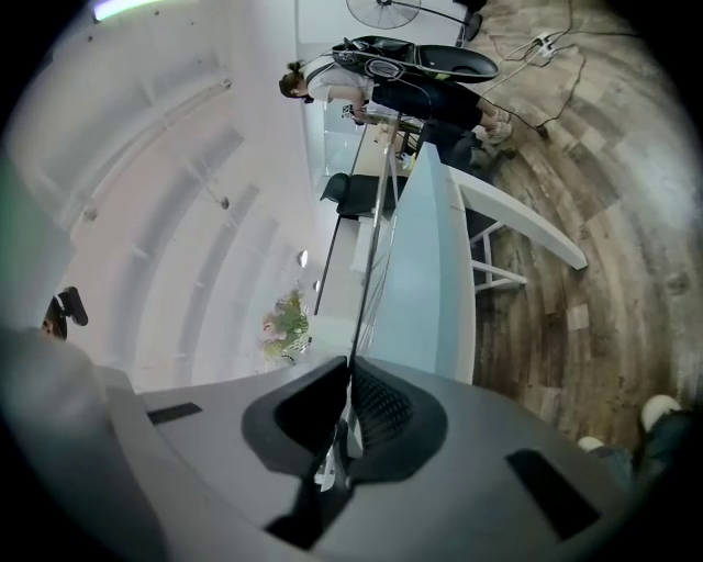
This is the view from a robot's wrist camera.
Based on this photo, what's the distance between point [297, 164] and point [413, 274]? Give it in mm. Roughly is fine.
roughly 3748 mm

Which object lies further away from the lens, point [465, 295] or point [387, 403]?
point [465, 295]

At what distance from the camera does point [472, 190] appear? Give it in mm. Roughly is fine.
roughly 253 mm

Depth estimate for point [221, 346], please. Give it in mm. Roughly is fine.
roughly 2978 mm

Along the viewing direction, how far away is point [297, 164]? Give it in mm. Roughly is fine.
roughly 2894 mm

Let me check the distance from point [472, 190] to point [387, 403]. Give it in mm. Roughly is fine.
roughly 361 mm

